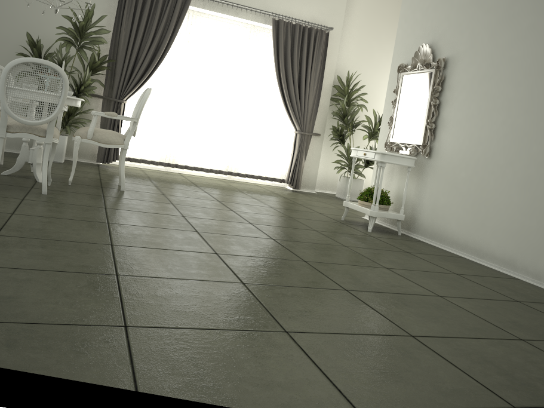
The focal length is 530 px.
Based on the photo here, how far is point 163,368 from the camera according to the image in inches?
64.6

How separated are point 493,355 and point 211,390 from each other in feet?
4.25

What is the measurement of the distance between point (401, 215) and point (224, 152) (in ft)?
11.7

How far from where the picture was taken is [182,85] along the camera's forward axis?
770cm

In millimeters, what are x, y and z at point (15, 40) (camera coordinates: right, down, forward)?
(-3432, -2187, 6914)

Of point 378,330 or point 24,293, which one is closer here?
point 24,293

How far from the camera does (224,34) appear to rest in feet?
25.5

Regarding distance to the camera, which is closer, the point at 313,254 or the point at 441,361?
the point at 441,361

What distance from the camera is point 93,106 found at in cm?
738

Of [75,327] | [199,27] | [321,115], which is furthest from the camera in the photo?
[321,115]

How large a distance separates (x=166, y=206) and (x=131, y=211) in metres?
0.56

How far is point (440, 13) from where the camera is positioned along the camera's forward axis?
5331 millimetres

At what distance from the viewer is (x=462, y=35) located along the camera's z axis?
4.97m

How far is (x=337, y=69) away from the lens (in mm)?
8819

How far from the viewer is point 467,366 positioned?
6.81 ft

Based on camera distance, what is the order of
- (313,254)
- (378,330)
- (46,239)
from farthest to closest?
(313,254) → (46,239) → (378,330)

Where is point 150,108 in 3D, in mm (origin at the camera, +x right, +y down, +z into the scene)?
(-1771, -1387, 7583)

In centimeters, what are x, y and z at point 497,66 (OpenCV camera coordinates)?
(197, -120, 451)

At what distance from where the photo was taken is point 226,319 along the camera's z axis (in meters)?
2.14

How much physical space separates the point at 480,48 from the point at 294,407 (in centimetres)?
419

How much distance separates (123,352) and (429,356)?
45.7 inches

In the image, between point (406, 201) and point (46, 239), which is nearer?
point (46, 239)

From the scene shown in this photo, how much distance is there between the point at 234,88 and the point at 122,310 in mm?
6299
